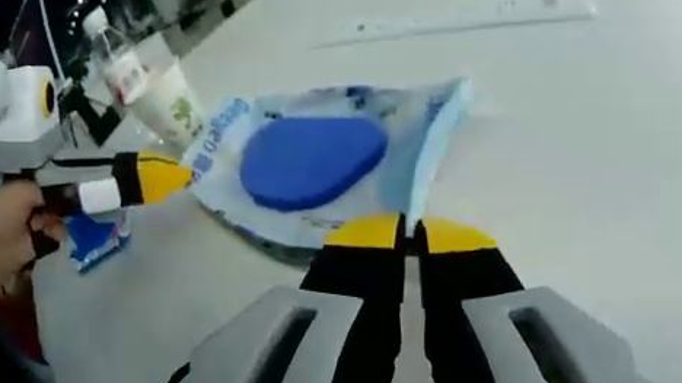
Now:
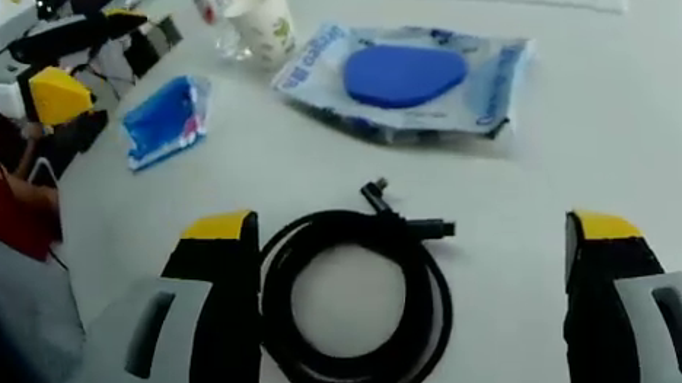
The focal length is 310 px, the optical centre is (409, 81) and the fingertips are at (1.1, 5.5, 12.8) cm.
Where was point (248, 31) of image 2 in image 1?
[149, 116]
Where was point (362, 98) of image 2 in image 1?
[257, 198]
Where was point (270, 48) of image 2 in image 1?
[175, 133]
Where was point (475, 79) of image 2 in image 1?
[395, 154]
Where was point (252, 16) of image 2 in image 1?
[149, 100]
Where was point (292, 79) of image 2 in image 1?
[195, 170]
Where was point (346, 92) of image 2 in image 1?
[243, 189]
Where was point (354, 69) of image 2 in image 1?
[252, 157]
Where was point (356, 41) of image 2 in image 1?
[261, 115]
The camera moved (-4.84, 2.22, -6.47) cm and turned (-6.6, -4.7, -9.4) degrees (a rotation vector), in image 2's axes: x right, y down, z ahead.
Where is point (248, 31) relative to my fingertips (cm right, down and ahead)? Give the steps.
Match in image 1: (149, 116)
Lens distortion: too large to triangulate
Depth ≈ 28.4 cm
Right of the camera ≈ -16.5 cm
Down from the camera ≈ -5.1 cm
From the fingertips = (right, down, depth) - fingertips = (-16.5, -5.1, 28.4) - (1.1, 5.5, 12.8) = (-17.6, -10.6, 15.6) cm
Between the fingers? no
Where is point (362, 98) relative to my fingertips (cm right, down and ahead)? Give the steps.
Match in image 1: (257, 198)
Lens distortion: too large to triangulate
Depth ≈ 23.8 cm
Right of the camera = (x - centre x) × depth / focal length = (362 - 409) × 23.8 / 310 = -3.6 cm
Down from the camera = (y - centre y) × depth / focal length = (98 - 81) × 23.8 / 310 = 1.3 cm
From the fingertips = (right, down, depth) - fingertips = (-3.6, 1.3, 23.8) - (1.1, 5.5, 12.8) = (-4.7, -4.2, 11.0) cm
Between the fingers? no
